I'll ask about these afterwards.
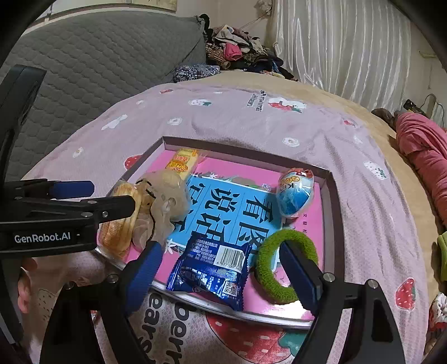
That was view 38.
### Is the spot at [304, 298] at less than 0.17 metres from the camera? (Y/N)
Y

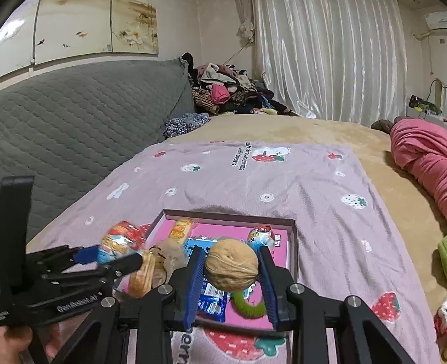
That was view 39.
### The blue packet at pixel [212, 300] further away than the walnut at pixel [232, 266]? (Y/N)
Y

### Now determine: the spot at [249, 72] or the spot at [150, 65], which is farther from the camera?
The spot at [249, 72]

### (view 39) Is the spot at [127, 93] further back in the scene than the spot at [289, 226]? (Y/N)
Y

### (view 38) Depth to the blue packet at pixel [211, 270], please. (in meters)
Around 0.146 metres

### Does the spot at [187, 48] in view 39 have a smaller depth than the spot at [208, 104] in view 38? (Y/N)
N

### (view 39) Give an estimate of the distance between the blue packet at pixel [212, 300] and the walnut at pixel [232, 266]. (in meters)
Around 0.191 metres

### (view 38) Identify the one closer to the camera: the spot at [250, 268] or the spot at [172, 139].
The spot at [250, 268]

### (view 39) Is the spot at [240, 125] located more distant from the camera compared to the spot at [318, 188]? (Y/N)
Y

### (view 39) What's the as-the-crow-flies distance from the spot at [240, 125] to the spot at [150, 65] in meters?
Around 0.819 metres

